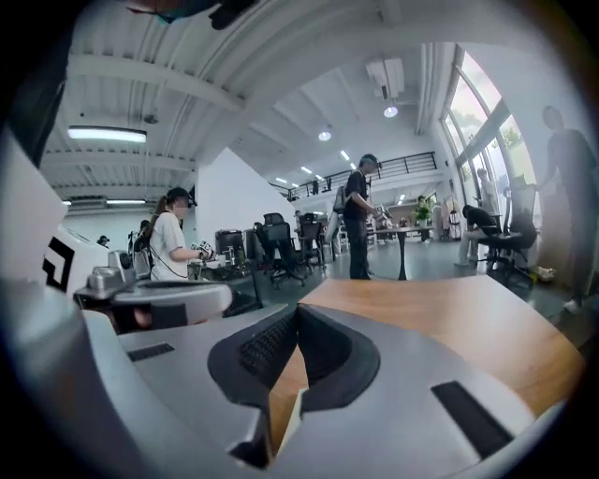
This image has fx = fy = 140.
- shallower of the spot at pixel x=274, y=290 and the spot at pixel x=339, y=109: The spot at pixel x=274, y=290
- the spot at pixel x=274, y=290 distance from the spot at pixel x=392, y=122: 745 cm
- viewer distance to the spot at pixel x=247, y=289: 202 cm
